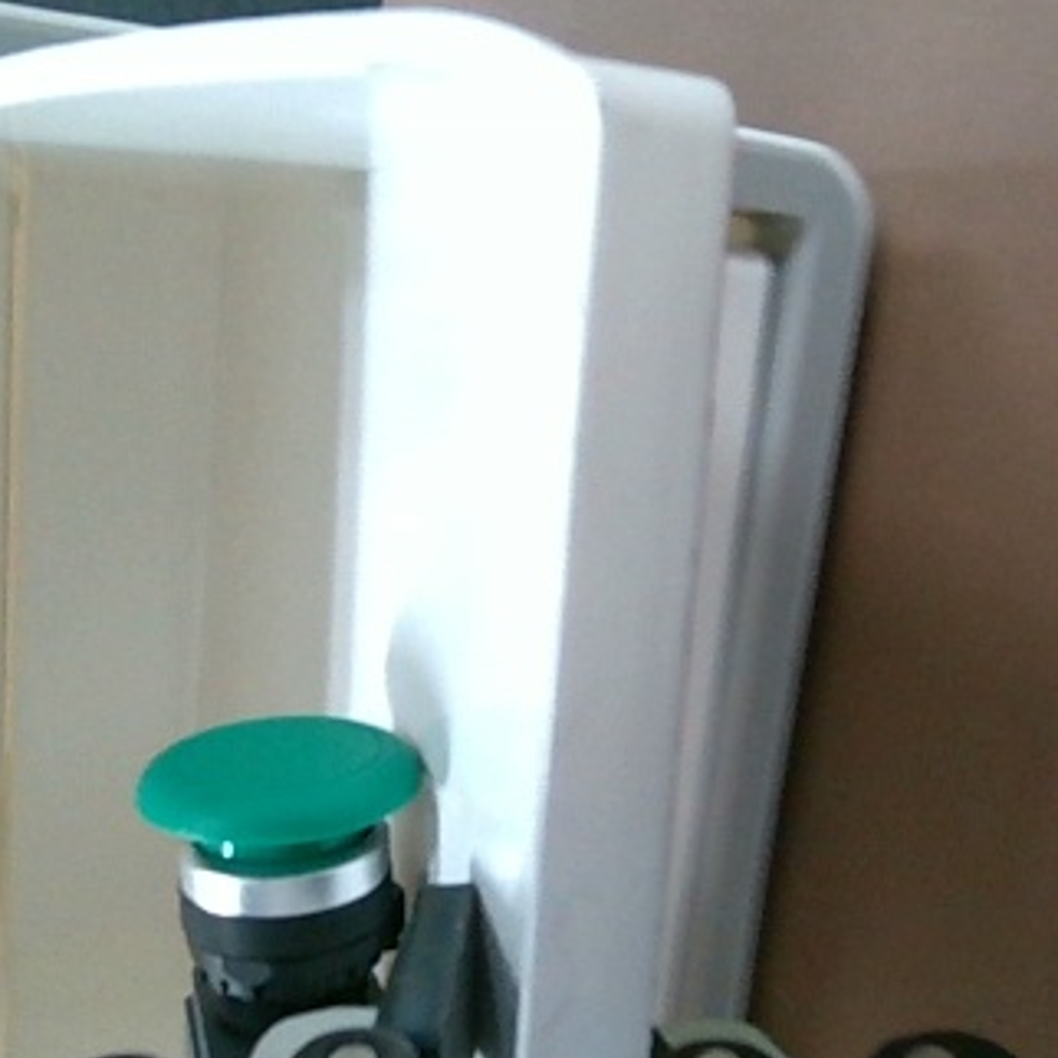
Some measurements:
I need the width of the green button at pixel (x=264, y=793).
1: 3.4 centimeters
2: 1.6 centimeters
1: 3.4 centimeters
